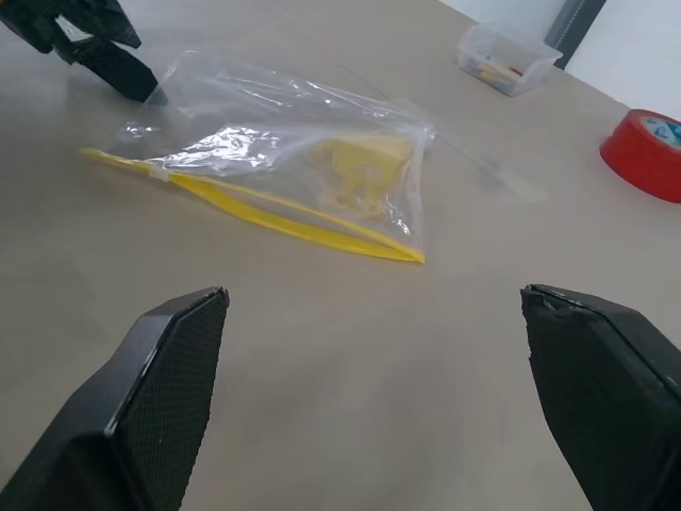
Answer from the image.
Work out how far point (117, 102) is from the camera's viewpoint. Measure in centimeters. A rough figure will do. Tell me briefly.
Measured from the camera, point (117, 102) is 30 cm away.

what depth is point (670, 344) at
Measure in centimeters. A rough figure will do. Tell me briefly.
From where the picture was taken, point (670, 344) is about 6 cm away.

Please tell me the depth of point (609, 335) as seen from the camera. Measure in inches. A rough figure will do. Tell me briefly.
The distance from the camera to point (609, 335) is 3 in.

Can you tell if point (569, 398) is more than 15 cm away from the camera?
no

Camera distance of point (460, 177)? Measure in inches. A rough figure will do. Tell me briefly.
Point (460, 177) sits 14 in from the camera.

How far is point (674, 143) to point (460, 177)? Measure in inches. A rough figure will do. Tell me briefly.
The vector from point (674, 143) to point (460, 177) has a length of 11 in.

